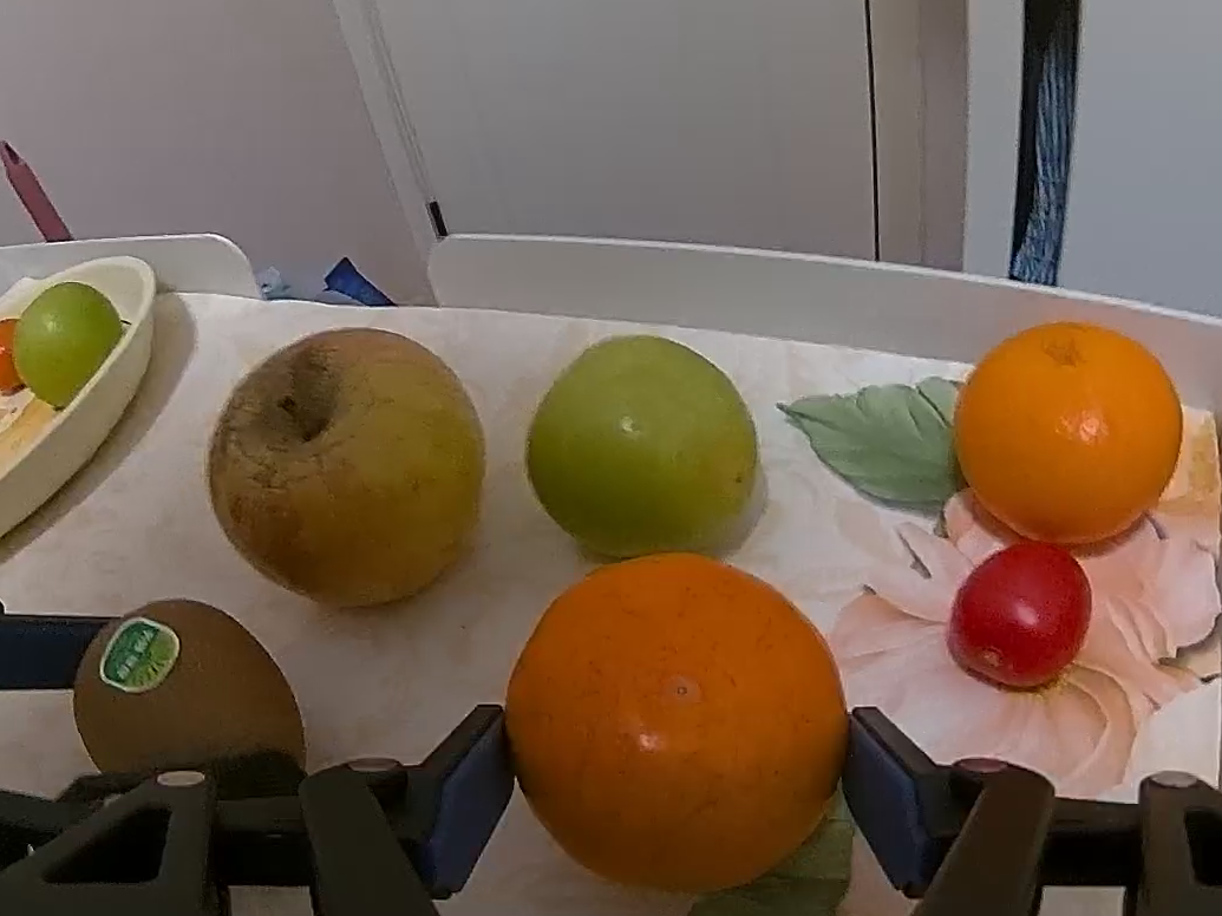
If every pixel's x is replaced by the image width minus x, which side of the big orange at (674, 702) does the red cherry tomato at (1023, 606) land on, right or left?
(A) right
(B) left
(B) left
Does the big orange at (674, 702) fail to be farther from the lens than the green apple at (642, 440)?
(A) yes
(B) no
(A) yes
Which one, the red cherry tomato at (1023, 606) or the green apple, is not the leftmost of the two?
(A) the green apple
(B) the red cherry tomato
(B) the red cherry tomato
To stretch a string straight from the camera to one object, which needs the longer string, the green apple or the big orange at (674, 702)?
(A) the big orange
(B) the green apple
(B) the green apple
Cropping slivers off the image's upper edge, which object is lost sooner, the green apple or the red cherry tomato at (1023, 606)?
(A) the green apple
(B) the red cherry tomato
(A) the green apple
